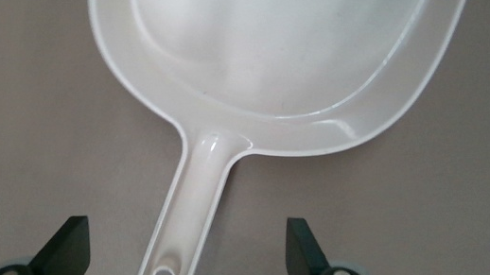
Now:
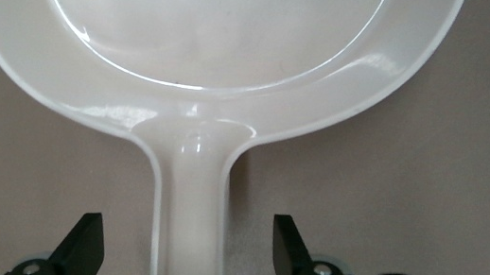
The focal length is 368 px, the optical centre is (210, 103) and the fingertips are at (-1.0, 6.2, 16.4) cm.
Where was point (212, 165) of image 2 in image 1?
[219, 159]
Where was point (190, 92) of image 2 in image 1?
[213, 102]
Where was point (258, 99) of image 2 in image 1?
[260, 123]
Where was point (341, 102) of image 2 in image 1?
[315, 144]
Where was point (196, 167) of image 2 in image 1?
[208, 157]
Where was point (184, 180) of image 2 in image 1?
[196, 163]
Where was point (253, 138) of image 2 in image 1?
[250, 149]
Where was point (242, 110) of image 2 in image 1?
[247, 127]
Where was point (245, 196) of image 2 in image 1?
[228, 189]
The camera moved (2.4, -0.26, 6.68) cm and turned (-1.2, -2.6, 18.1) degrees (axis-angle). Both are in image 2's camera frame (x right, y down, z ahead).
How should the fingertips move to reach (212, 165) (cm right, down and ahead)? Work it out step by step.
Same point in image 1: (219, 159)
Lens distortion: small
Without the rotation = (219, 159) rotated by (1.2, 2.6, -18.1) degrees = (251, 143)
Parallax in x = 251 − 212 = 39 px
Pixels from centre = 251 − 210 = 41 px
Depth = (focal length × move right − pixels from centre × move ahead) ÷ parallax = (368 × 2.4 − 41 × 6.68) ÷ 39 = (883.2 − 273.88) ÷ 39 = 609.32 ÷ 39 = 15.6 cm
Right of the camera = (x − centre x) × depth ÷ focal length = (212 − 210) × 15.6 ÷ 368 = 0.1 cm
Down from the camera = (y − centre y) × depth ÷ focal length = (165 − 103) × 15.6 ÷ 368 = 2.6 cm
Offset = (right, down, depth) − fingertips = (0.1, 2.6, 15.6) − (-1.0, 6.2, 16.4) = (1.1, -3.6, -0.8) cm
If I closed now, would that point be between the fingertips? no
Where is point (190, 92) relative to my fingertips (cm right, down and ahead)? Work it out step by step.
Same point in image 1: (213, 102)
Lens distortion: small
Without the rotation = (213, 102) rotated by (1.2, 2.6, -18.1) degrees = (228, 91)
Parallax in x = 228 − 190 = 38 px
Pixels from centre = 228 − 210 = 18 px
Depth = (focal length × move right − pixels from centre × move ahead) ÷ parallax = (368 × 2.4 − 18 × 6.68) ÷ 38 = (883.2 − 120.24) ÷ 38 = 762.96 ÷ 38 = 20.1 cm
Right of the camera = (x − centre x) × depth ÷ focal length = (190 − 210) × 20.1 ÷ 368 = -1.1 cm
Down from the camera = (y − centre y) × depth ÷ focal length = (92 − 103) × 20.1 ÷ 368 = -0.6 cm
Offset = (right, down, depth) − fingertips = (-1.1, -0.6, 20.1) − (-1.0, 6.2, 16.4) = (-0.1, -6.8, 3.7) cm
If I closed now, would that point be between the fingertips? no
